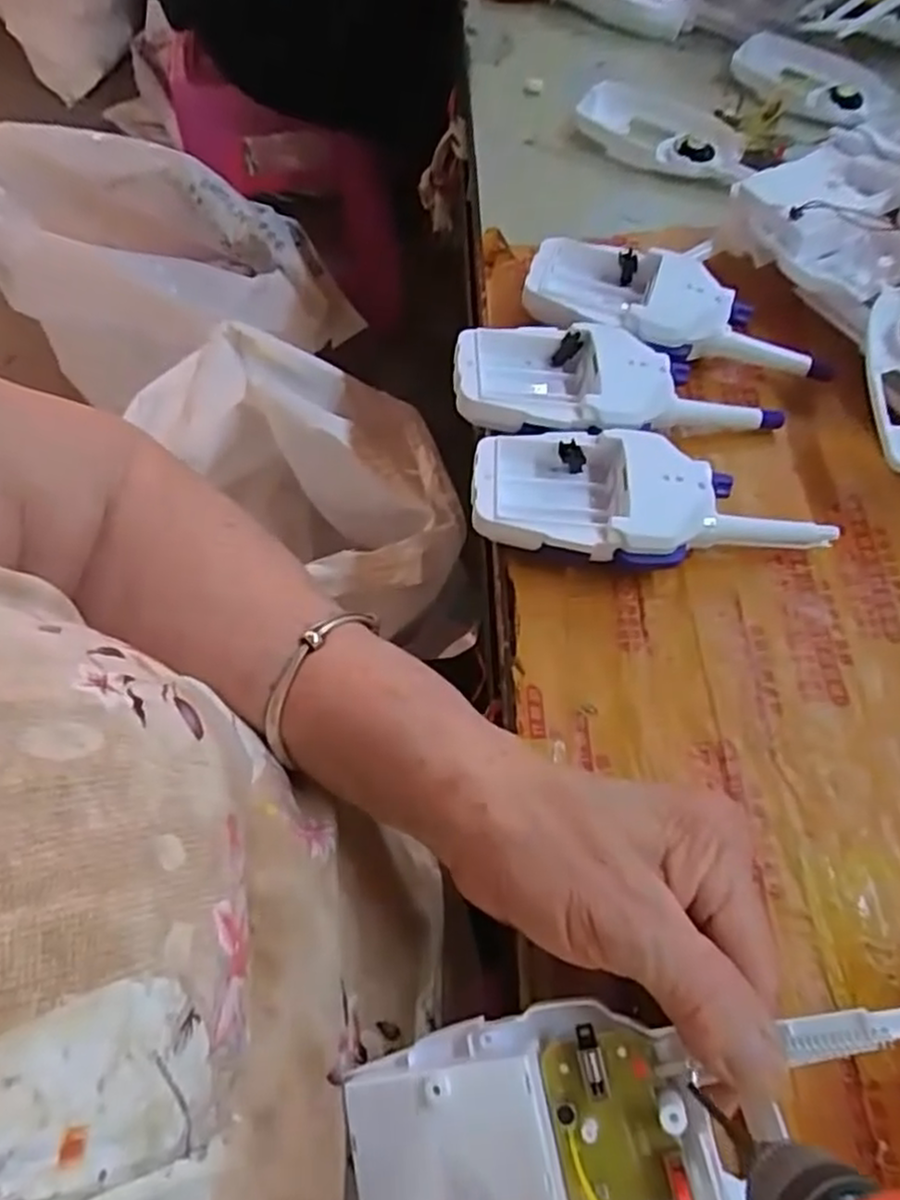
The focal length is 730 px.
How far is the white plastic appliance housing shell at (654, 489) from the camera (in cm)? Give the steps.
Edge pixels: (471, 499), (839, 530)
Physical span ≈ 17.3 cm
Span in the image = sqrt((839 - 471)^2 + (530 - 499)^2) = 369 px
Depth = focal length * physical span / span in the image = 730 * 17.3 / 369 = 34.2 cm
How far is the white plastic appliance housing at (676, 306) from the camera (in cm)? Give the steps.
Edge pixels: (537, 322), (809, 354)
Physical span ≈ 14.8 cm
Span in the image = sqrt((809 - 537)^2 + (354 - 322)^2) = 274 px
Depth = focal length * physical span / span in the image = 730 * 14.8 / 274 = 39.4 cm
